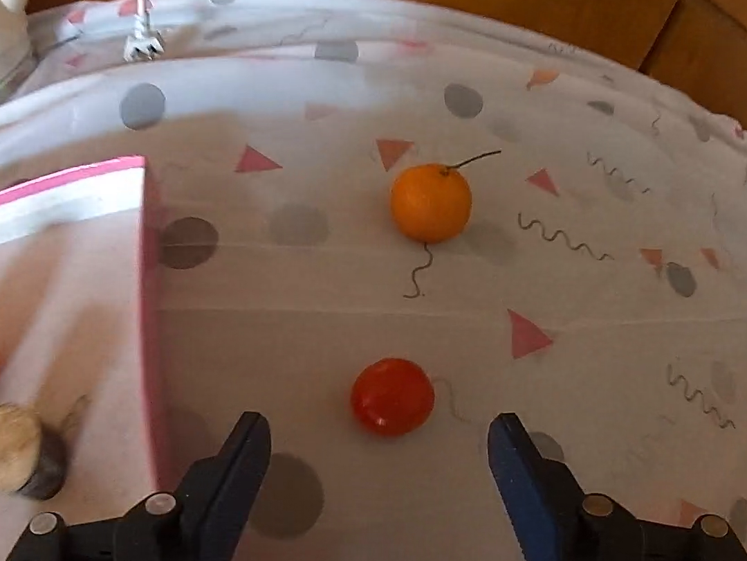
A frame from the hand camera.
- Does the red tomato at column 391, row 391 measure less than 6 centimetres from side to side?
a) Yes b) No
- a
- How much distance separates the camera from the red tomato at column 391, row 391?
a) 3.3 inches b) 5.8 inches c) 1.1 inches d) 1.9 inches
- b
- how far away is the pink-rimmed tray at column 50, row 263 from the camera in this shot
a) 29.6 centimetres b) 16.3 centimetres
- b
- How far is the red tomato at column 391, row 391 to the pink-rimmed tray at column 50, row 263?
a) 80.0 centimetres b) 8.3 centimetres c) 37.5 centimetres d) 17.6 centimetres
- d
